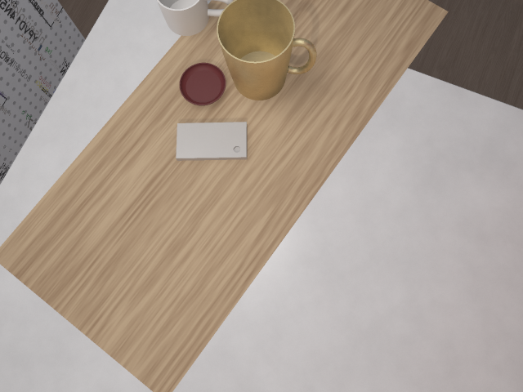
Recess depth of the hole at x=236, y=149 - 4 mm
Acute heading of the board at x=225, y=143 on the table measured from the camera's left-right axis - 0 degrees
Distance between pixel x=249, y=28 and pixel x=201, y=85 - 107 mm
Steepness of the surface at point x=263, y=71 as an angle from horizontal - 86 degrees
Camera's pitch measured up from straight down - 14 degrees
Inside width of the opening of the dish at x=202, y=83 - 65 mm
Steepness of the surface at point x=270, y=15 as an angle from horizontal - 86 degrees
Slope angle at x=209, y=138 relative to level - 0 degrees
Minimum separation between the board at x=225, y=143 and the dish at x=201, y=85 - 26 mm
